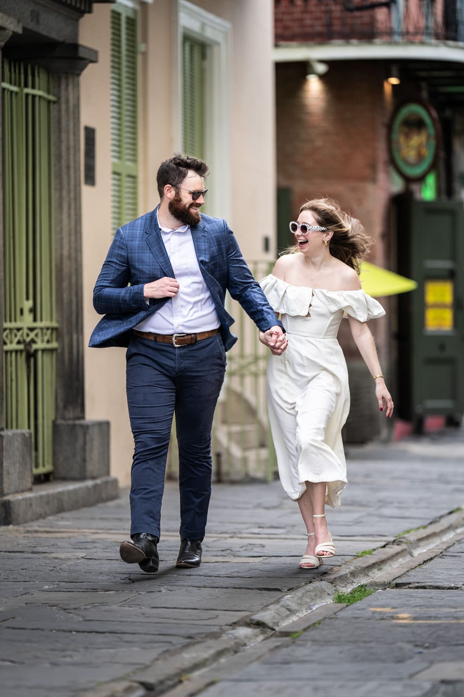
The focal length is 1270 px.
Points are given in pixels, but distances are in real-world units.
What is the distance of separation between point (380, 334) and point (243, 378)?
588 cm

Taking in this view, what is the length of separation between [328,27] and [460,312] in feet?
13.6

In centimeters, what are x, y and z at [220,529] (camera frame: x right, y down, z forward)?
(-7, 112, 791)

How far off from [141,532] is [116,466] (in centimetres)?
412

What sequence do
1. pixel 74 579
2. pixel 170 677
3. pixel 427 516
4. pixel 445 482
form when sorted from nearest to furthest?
pixel 170 677, pixel 74 579, pixel 427 516, pixel 445 482

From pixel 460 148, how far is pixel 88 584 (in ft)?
52.0

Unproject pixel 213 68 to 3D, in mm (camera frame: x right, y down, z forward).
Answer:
(-180, -2676, 12180)

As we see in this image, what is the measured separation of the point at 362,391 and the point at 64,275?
7.29 meters

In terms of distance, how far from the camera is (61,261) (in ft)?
29.9

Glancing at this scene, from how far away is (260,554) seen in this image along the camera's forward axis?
6.93 meters

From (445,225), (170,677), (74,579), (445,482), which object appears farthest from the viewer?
(445,225)

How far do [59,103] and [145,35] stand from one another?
1.85 metres

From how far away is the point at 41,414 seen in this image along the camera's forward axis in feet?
29.6

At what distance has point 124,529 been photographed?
310 inches

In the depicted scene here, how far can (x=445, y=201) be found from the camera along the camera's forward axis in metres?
16.8

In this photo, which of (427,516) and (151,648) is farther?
(427,516)

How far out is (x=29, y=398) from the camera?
889 cm

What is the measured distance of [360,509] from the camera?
8.96 metres

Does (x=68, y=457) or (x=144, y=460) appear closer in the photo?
(x=144, y=460)

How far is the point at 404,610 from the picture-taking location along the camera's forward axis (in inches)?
216

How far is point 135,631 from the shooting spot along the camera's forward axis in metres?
4.95

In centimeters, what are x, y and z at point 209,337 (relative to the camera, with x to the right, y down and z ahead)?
(-11, -6, 634)

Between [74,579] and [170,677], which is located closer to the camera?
[170,677]
